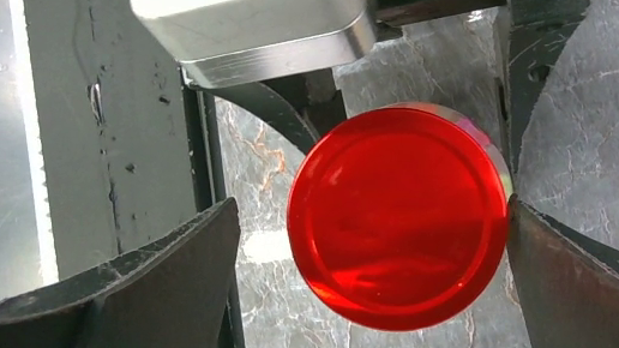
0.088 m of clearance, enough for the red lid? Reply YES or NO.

YES

